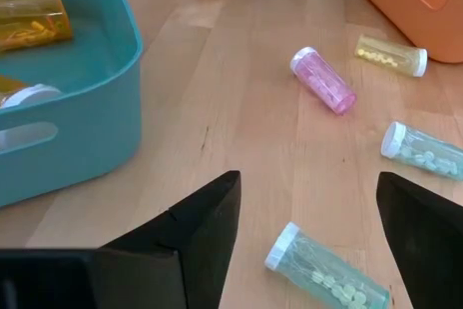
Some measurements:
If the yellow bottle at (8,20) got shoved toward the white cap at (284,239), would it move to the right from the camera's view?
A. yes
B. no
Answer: A
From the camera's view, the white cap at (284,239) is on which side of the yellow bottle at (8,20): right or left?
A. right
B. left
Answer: A
